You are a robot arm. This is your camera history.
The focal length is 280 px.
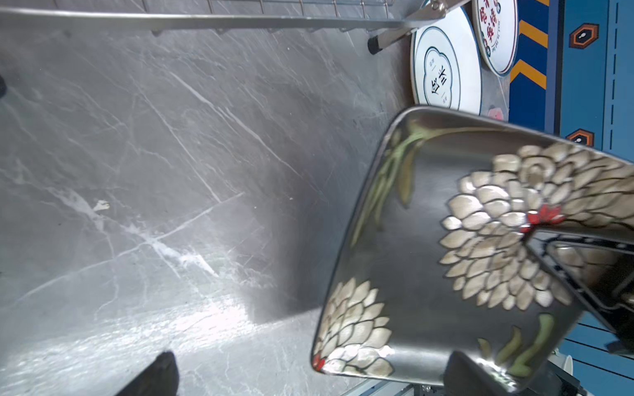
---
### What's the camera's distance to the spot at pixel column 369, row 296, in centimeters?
19.7 cm

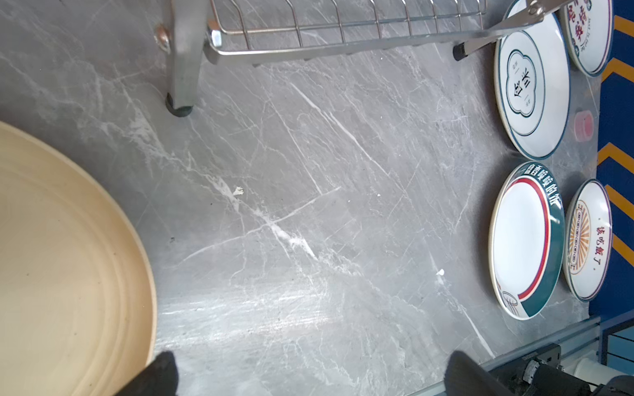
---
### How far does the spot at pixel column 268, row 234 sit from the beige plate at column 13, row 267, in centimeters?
14.3 cm

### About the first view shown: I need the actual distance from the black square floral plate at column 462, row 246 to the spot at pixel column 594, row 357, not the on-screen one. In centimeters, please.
64.0 cm

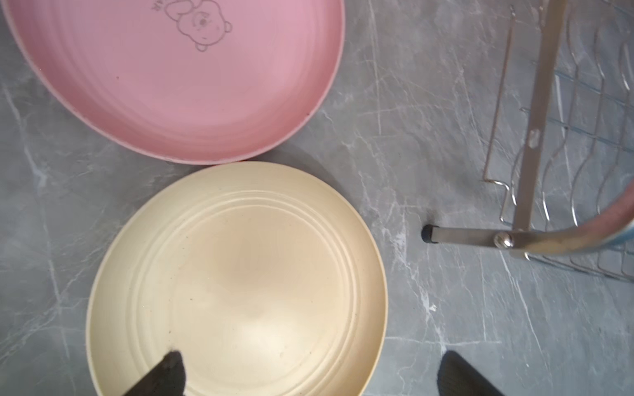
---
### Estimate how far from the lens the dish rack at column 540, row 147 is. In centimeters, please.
18.3 cm

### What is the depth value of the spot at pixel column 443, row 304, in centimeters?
26.0 cm

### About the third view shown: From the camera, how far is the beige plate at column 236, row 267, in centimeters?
20.8 cm

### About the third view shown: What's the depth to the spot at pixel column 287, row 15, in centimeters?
21.8 cm

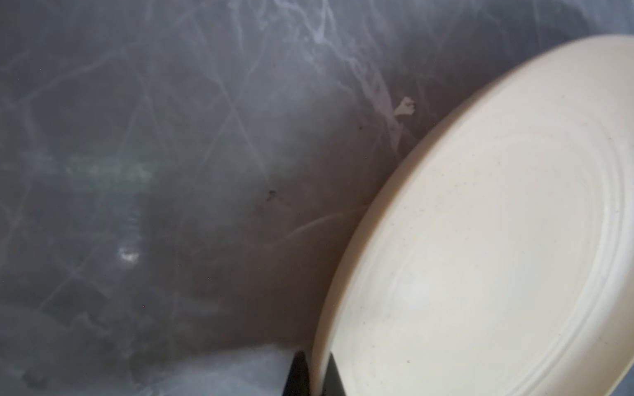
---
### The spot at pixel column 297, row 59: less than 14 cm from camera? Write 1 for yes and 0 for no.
1

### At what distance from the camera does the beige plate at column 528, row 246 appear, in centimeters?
12.7 cm

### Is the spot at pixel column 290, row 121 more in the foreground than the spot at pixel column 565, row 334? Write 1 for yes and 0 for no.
1

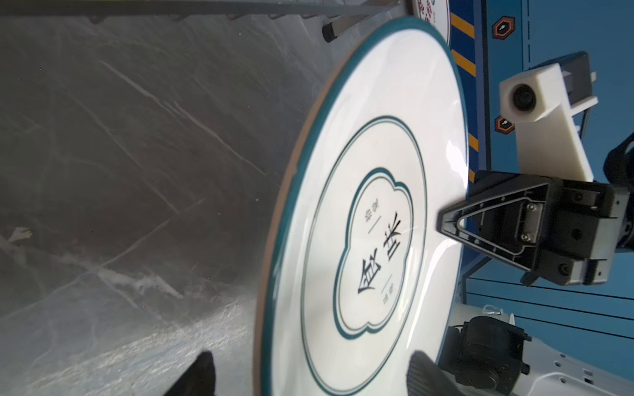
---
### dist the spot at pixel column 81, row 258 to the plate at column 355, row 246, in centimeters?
14.2 cm

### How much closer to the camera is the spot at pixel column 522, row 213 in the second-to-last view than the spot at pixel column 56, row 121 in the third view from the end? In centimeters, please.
5.9 cm

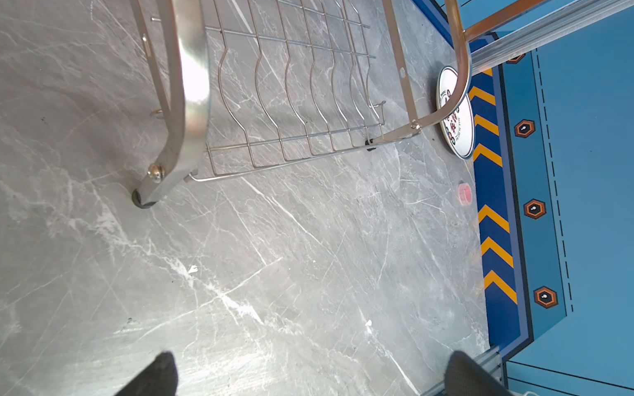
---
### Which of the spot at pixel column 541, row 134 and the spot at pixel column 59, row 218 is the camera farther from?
The spot at pixel column 541, row 134

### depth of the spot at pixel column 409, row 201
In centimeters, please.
48.8 cm

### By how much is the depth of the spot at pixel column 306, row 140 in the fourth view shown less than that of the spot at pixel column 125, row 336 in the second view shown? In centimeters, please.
7.3 cm

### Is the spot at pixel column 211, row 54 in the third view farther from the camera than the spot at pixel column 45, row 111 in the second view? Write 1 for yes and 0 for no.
1

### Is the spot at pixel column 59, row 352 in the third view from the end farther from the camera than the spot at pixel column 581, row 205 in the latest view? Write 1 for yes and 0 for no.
0

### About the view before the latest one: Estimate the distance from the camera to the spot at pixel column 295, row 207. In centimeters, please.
6.5 cm

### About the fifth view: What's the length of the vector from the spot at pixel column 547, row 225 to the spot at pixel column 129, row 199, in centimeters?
28.1 cm

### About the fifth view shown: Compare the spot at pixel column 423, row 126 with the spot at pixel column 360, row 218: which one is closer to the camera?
The spot at pixel column 360, row 218

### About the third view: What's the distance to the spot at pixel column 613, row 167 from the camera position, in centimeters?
32.4 cm

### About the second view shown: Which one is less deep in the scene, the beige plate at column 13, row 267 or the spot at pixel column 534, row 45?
The beige plate at column 13, row 267

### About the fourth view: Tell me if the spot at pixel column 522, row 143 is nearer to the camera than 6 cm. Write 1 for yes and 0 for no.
0

